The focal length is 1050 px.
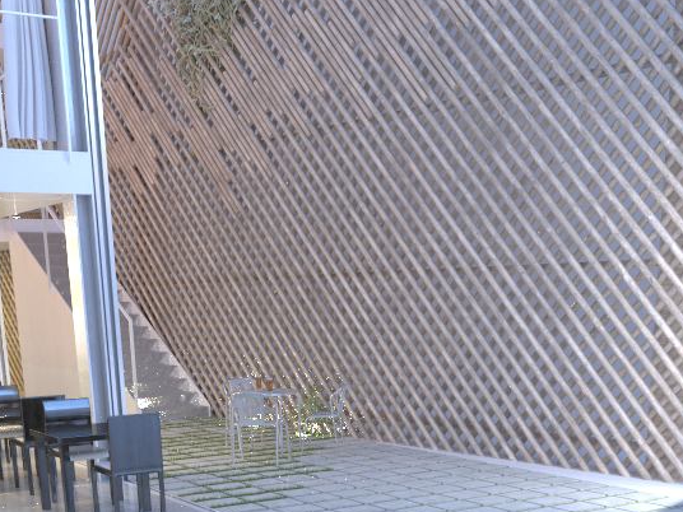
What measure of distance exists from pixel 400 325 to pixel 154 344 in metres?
2.57

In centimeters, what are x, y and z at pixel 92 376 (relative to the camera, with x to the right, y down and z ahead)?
(-112, 53, 479)

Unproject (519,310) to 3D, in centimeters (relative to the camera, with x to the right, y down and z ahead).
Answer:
(85, 26, 523)

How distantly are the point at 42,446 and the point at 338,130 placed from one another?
9.67 feet

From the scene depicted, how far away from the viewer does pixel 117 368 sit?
15.7ft

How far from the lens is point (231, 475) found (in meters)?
4.81

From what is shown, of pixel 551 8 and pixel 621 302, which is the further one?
pixel 551 8

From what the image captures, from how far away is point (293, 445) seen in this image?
5.79 m

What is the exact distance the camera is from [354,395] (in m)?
6.10

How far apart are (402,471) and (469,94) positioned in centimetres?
181

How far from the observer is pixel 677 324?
15.0ft

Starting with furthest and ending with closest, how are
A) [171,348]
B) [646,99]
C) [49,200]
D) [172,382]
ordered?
[171,348] > [172,382] > [646,99] > [49,200]

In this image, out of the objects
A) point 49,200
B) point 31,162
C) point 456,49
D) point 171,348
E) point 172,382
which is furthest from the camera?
point 171,348

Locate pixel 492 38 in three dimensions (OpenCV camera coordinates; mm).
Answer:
(684, -915, 5357)

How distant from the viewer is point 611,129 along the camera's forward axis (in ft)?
15.8

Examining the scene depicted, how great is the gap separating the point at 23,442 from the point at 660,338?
2.77 m

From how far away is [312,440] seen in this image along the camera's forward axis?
235 inches

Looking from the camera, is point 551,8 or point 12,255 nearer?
point 551,8

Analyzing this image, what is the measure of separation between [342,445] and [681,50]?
97.7 inches

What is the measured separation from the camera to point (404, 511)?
3.91 meters

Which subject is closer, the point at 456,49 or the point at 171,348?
the point at 456,49

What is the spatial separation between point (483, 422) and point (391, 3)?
2103mm

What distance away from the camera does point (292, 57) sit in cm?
653
